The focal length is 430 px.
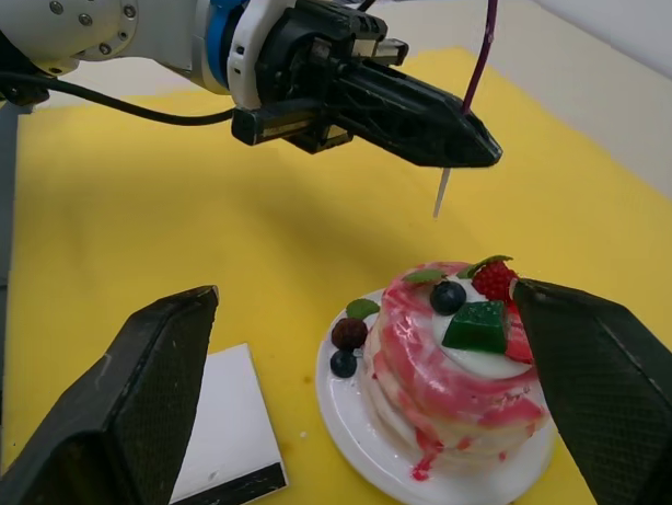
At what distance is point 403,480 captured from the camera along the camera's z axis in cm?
19.6

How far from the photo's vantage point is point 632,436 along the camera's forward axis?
0.064 metres

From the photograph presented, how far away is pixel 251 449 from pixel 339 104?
16.2 centimetres

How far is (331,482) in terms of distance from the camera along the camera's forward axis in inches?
7.87

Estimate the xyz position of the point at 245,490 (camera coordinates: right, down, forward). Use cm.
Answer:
(-4.0, 10.6, 18.9)

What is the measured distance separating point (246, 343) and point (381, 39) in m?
0.169

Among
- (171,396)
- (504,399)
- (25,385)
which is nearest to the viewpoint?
(171,396)

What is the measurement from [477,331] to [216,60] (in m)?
0.169

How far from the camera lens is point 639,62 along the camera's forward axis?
1.906 feet

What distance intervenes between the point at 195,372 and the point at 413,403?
0.116 m

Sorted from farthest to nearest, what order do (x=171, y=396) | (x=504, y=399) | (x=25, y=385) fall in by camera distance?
(x=25, y=385)
(x=504, y=399)
(x=171, y=396)

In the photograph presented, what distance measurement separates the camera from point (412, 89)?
0.170 m

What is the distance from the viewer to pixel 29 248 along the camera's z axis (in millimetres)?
260

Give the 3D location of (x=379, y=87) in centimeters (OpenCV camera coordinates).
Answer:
(1.8, -6.8, 17.5)

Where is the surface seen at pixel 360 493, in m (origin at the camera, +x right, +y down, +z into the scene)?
(0.011, 0.112, 0.198)

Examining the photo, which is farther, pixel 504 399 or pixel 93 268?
pixel 93 268

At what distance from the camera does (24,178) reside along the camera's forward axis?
297 mm

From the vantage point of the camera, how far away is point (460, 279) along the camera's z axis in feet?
0.616

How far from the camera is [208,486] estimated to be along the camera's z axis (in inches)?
7.36

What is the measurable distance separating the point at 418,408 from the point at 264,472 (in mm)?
78

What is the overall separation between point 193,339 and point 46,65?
0.199m

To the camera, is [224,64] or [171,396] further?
[224,64]

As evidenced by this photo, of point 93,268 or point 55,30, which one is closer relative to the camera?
point 55,30
